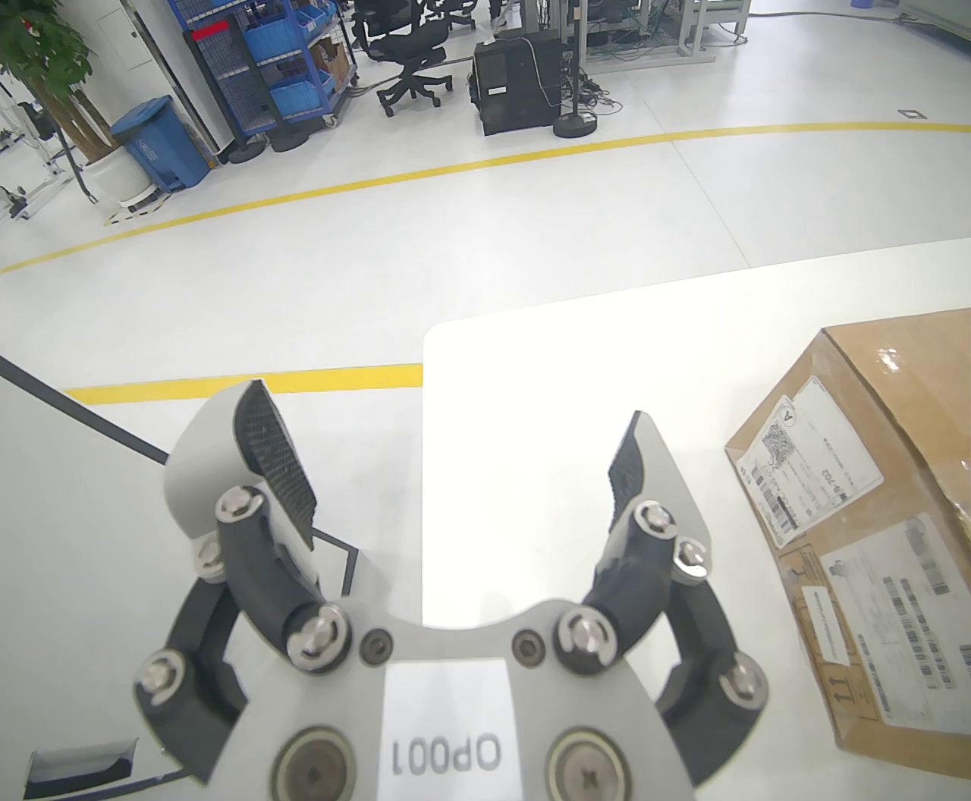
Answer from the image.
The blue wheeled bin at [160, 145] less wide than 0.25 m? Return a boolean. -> false
